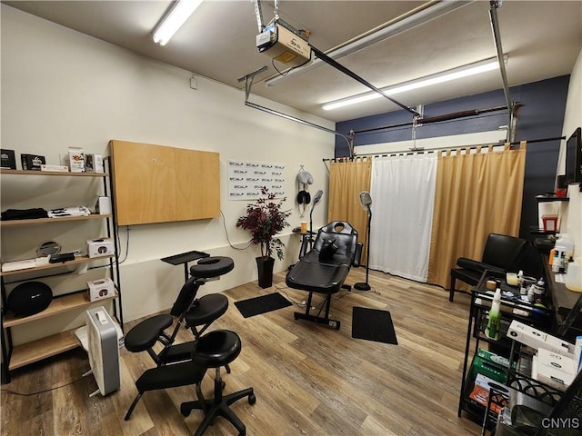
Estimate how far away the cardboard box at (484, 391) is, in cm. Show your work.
Opposite edges: (472, 388), (506, 404)
Physical size ≈ 25.0 cm
Size in the image = sqrt((506 - 472)^2 + (404 - 388)^2) = 38 px
Focal length ≈ 240 px
Distance from the camera = focal length * physical size / size in the image = 240 * 25.0 / 38 = 157.9 cm
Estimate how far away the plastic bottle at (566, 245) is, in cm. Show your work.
Opposite edges: (566, 233), (567, 257)
Physical size ≈ 16.7 cm
Size in the image = sqrt((567 - 566)^2 + (257 - 233)^2) = 24 px
Distance from the camera = focal length * physical size / size in the image = 240 * 16.7 / 24 = 167.0 cm
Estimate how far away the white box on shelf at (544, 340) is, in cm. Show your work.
Opposite edges: (508, 328), (572, 354)
Physical size ≈ 34.1 cm
Size in the image = sqrt((572 - 508)^2 + (354 - 328)^2) = 69 px
Distance from the camera = focal length * physical size / size in the image = 240 * 34.1 / 69 = 118.6 cm
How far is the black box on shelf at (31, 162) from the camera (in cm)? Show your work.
Opposite edges: (20, 161), (46, 162)
Physical size ≈ 19.7 cm
Size in the image = sqrt((46 - 20)^2 + (162 - 161)^2) = 26 px
Distance from the camera = focal length * physical size / size in the image = 240 * 19.7 / 26 = 181.8 cm
